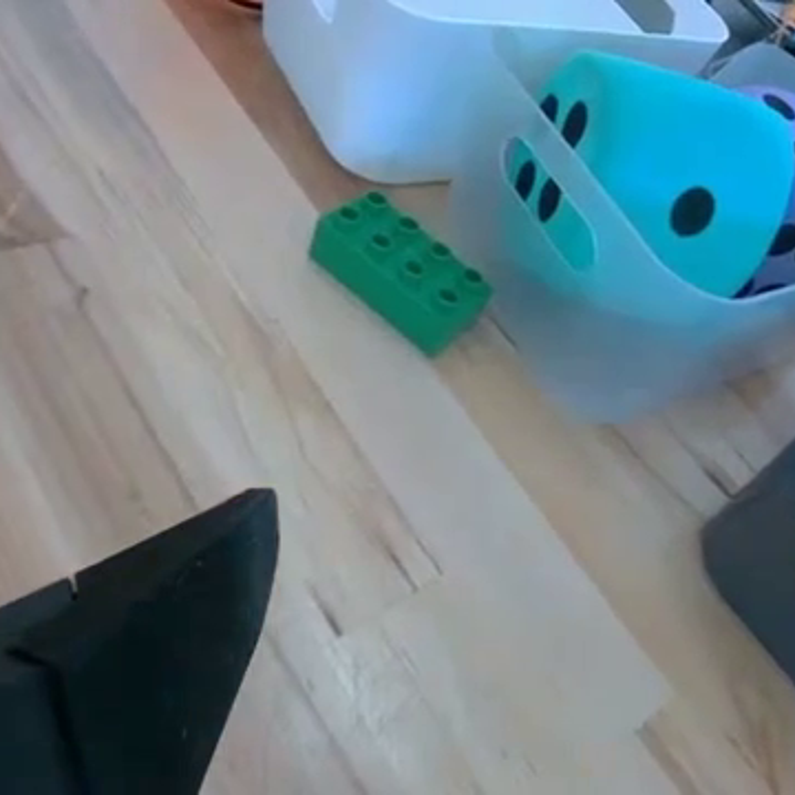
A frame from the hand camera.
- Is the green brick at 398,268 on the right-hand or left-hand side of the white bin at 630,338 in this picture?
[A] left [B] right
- A
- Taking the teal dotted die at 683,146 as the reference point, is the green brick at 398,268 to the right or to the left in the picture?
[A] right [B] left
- B
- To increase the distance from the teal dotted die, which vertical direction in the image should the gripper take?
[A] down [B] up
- A
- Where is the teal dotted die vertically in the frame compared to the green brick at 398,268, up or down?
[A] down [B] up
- B
